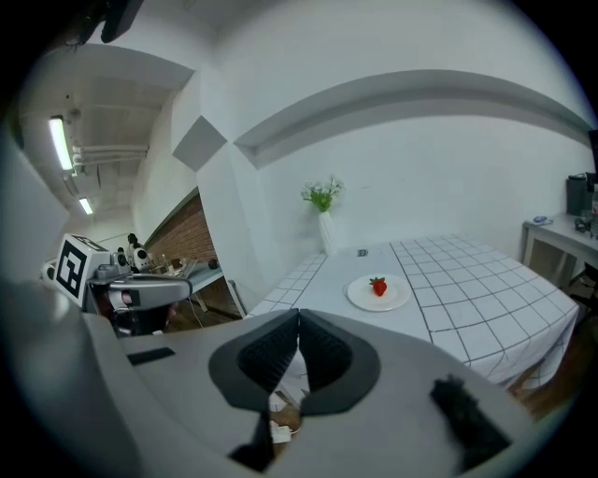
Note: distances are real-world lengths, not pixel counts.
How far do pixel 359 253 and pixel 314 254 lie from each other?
0.216m

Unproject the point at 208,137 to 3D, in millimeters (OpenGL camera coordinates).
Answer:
(-432, 470, -522)

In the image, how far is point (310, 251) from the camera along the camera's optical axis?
2.334 feet

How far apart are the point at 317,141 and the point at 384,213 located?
1.346 ft

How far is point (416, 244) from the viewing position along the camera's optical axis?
0.460 meters

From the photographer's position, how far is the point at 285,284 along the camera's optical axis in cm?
48.0

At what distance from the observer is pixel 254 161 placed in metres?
0.678

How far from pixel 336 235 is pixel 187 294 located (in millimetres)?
584

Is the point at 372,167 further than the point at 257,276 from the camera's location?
No

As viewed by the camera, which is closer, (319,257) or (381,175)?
(381,175)

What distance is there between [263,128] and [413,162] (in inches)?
24.48

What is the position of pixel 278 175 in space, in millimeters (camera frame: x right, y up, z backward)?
(-101, 294, -652)

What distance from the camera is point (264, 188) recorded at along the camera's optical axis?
69.9 centimetres

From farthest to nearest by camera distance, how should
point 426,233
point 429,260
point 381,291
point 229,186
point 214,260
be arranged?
point 214,260 → point 229,186 → point 426,233 → point 429,260 → point 381,291

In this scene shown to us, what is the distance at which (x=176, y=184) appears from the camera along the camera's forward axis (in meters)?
0.884

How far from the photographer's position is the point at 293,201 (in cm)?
66.6

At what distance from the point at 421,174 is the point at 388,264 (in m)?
0.362

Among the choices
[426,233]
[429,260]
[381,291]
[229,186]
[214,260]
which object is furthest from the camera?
[214,260]

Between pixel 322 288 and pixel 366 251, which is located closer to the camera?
pixel 322 288

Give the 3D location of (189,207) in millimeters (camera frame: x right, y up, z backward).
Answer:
(-971, 252, -1046)

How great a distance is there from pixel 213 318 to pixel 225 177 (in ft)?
4.706

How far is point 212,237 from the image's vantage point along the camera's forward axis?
732 millimetres

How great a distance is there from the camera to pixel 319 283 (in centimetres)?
43.7
